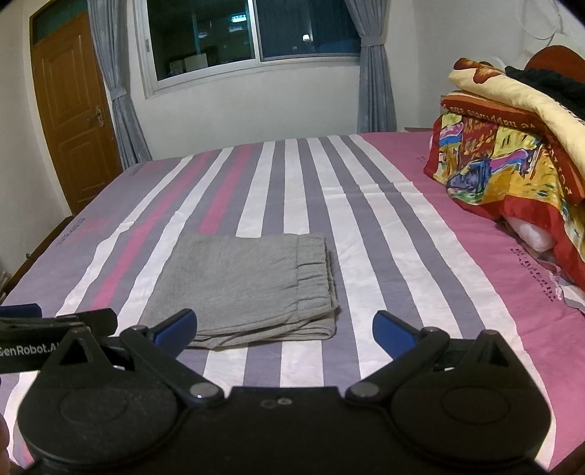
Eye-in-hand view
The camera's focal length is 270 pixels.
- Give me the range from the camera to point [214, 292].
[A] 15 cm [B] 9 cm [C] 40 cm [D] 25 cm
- [C] 40 cm
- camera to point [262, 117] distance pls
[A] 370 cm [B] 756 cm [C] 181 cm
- [C] 181 cm
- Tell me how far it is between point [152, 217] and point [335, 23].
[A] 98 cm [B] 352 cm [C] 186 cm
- [C] 186 cm
